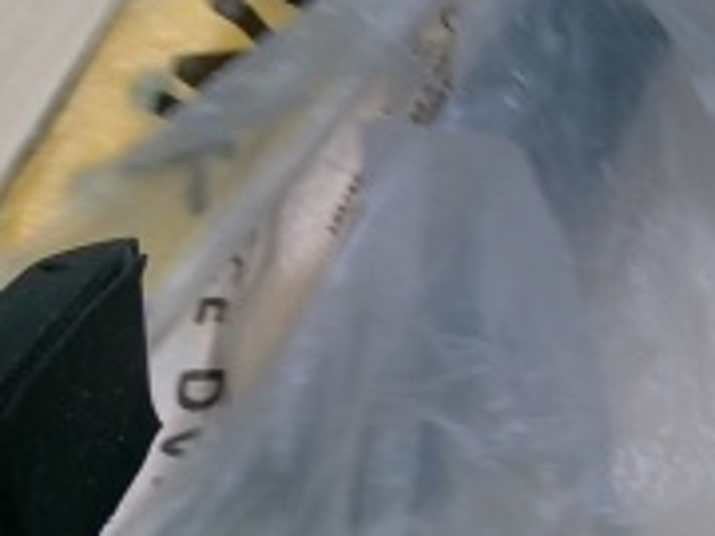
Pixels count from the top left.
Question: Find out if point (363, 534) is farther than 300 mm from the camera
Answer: No

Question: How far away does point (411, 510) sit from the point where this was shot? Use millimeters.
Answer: 235 mm

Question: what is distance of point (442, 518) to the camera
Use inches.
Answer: 9.2 in

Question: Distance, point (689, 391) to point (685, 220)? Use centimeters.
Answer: 5.2 cm

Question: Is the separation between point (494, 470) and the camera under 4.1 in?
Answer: No

